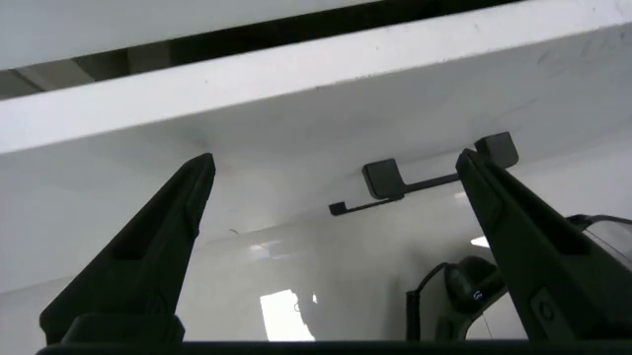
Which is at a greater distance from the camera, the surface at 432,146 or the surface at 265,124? The surface at 432,146.
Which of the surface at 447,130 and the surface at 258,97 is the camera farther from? The surface at 447,130.
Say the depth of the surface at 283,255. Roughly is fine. Approx. 663 mm.
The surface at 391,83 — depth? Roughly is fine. Approx. 115 mm.
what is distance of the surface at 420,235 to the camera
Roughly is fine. Approx. 683 mm.
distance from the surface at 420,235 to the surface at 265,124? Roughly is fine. Approx. 626 mm.
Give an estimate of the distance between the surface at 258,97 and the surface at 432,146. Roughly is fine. Approx. 124 mm.
